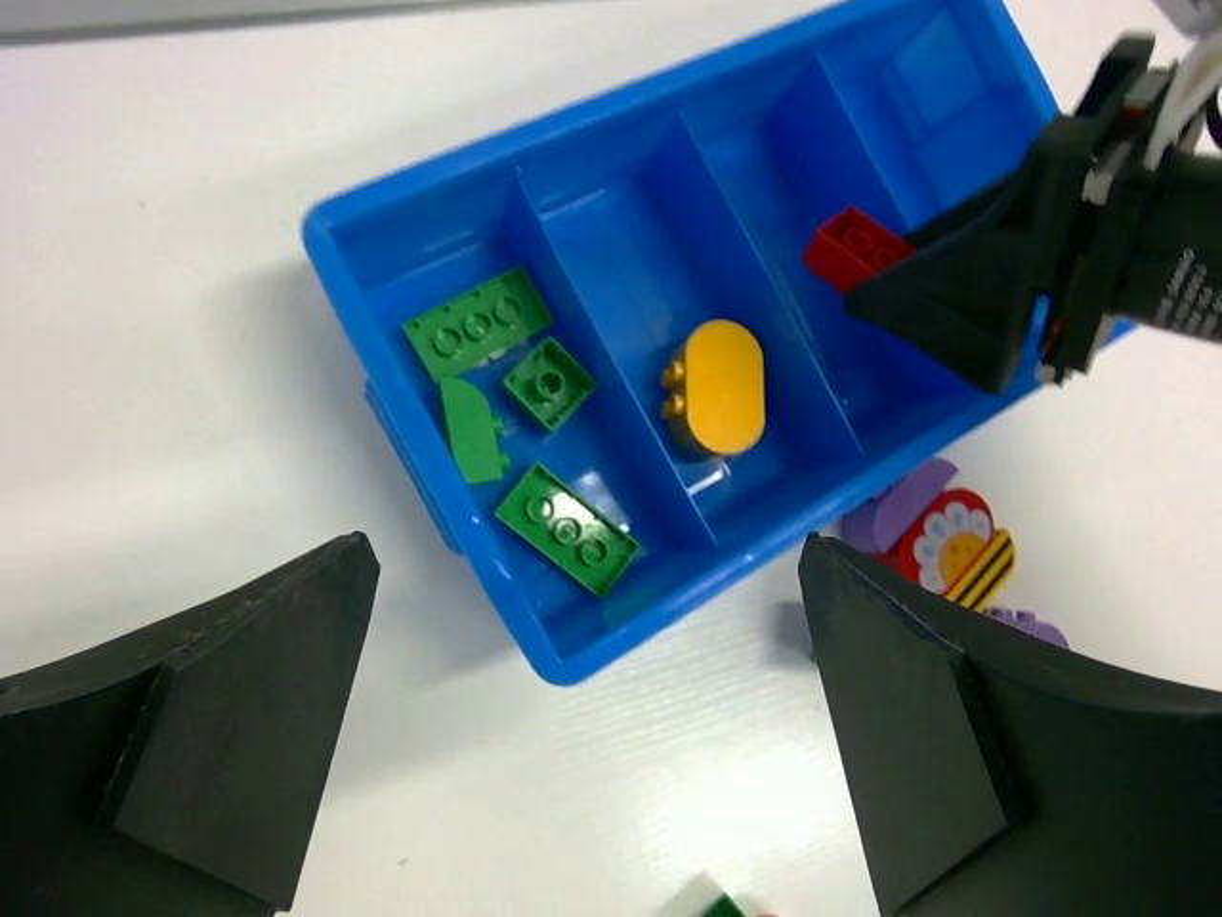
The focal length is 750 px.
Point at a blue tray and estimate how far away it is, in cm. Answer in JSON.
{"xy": [554, 650], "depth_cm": 27.6}
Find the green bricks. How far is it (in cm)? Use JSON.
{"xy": [545, 383], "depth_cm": 35.4}
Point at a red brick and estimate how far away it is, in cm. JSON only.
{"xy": [854, 247], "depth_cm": 33.7}
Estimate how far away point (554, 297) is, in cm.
33.8
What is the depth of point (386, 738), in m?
0.332
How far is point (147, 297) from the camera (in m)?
0.328
